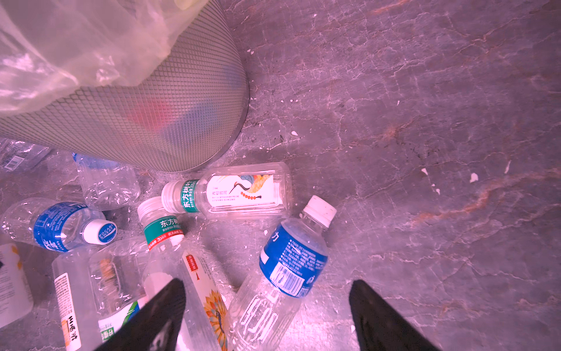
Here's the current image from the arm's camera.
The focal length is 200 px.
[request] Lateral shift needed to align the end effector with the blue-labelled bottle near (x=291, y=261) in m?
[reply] right: 0.024 m
